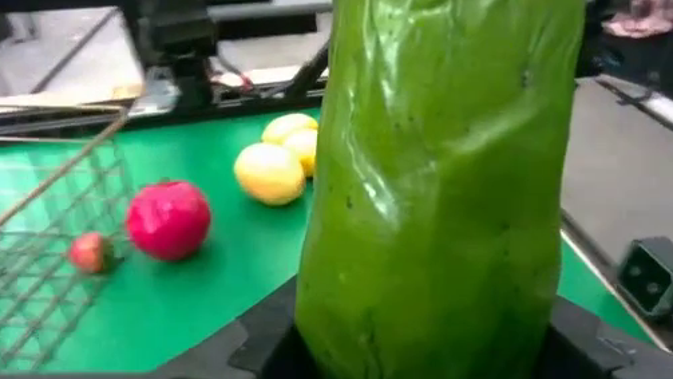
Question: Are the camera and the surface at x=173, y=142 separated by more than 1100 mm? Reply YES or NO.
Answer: NO

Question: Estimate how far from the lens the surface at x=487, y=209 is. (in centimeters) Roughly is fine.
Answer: 6 cm

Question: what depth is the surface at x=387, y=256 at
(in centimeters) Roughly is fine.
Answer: 6 cm

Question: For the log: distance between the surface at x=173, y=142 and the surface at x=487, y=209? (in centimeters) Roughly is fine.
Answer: 58 cm

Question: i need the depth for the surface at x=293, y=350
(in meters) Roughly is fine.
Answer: 0.07 m

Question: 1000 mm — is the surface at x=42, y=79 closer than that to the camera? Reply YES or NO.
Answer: NO

